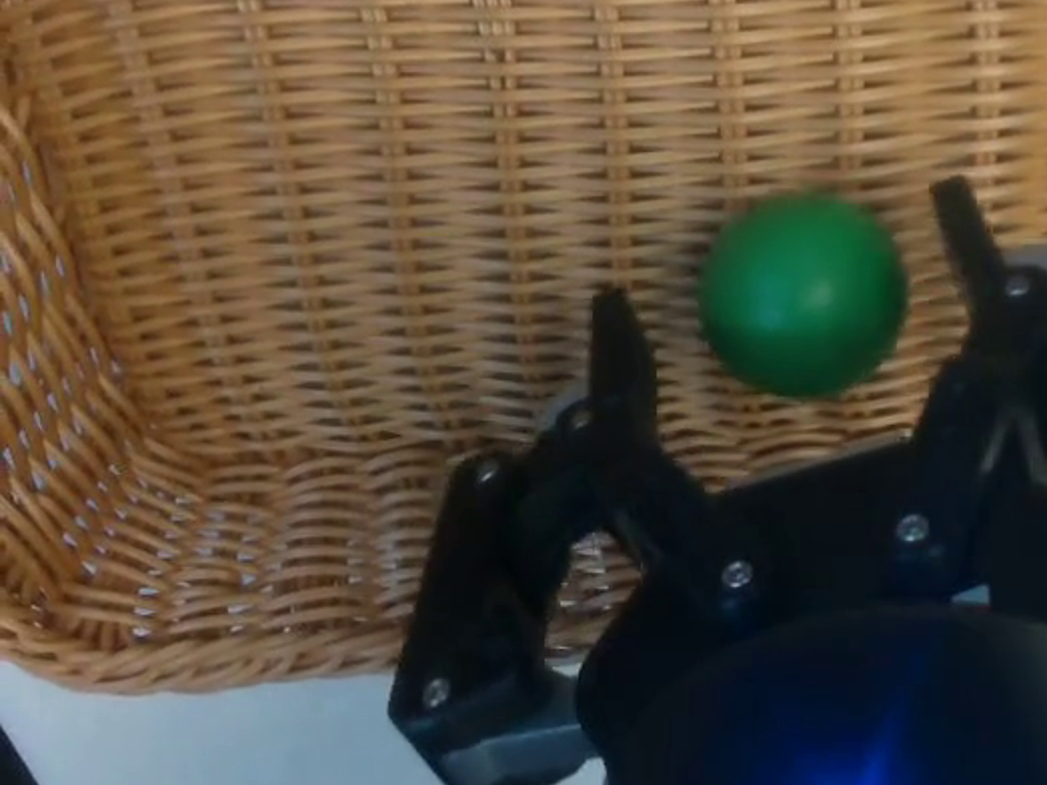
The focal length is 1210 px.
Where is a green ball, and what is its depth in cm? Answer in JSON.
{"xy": [803, 293], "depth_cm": 24.0}
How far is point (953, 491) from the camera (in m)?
0.144
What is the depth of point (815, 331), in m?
0.241
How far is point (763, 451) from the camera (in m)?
0.304
